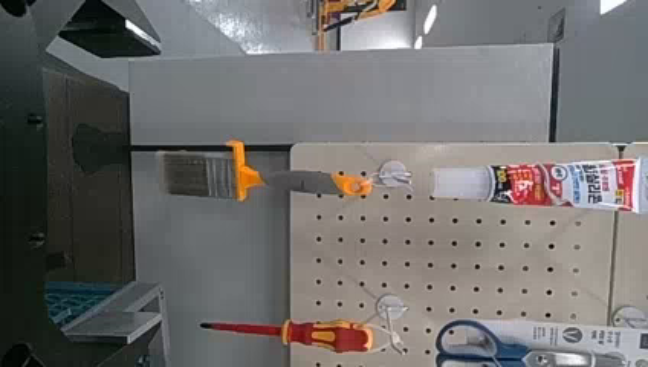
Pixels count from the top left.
Range to the brush at 216,172?
Options: 1.152 meters | 0.635 meters | 0.350 meters
Answer: 0.350 meters
Can you tell how far pixel 584,277 is from the camera?
Options: 0.775 meters | 0.402 meters | 1.496 meters
Answer: 0.402 meters
Determine whether the crate at 72,298 or pixel 465,86 is closer to the camera.
Options: the crate at 72,298 | pixel 465,86
Answer: the crate at 72,298
What depth would a depth sensor at the camera report for pixel 552,167?
Options: 0.548 meters | 0.315 meters | 0.954 meters | 1.660 meters
Answer: 0.315 meters
